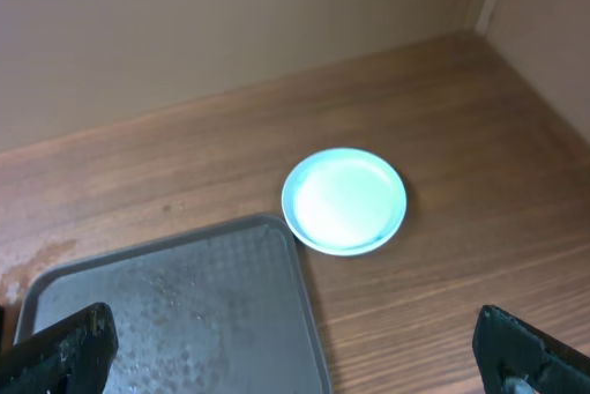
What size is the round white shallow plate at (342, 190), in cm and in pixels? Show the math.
True span ≈ 18.7 cm
Opposite edges: (282, 201), (405, 201)
Span in pixels = 405 − 282 = 123 px
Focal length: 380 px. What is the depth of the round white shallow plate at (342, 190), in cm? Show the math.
Depth = focal length × true span ÷ span in pixels = 380 × 18.7 ÷ 123 = 57.8 cm
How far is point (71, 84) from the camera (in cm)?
68.1
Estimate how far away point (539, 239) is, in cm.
52.3
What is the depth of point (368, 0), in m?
0.70
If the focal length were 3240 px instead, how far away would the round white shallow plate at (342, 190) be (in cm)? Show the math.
Depth = focal length × true span ÷ span in pixels = 3240 × 18.7 ÷ 123 = 492.6 cm
